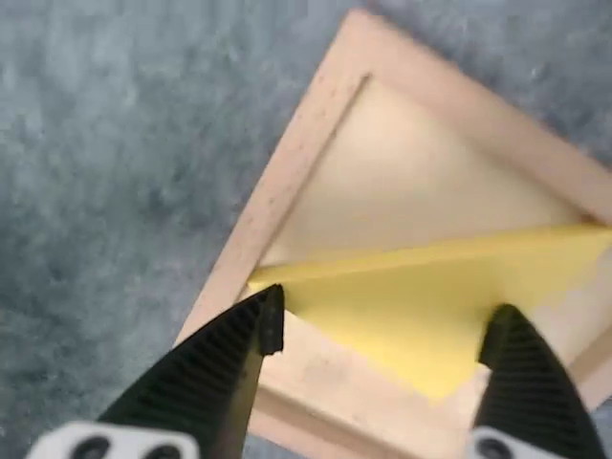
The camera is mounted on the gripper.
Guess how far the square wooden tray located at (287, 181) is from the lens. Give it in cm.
10.9
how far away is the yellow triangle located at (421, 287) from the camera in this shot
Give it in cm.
12.0
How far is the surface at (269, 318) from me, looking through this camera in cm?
11.0
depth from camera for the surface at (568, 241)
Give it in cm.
11.1
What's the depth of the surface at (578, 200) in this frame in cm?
10.7
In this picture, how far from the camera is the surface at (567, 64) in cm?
10.1
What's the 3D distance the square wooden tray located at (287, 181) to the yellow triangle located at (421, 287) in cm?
4.8
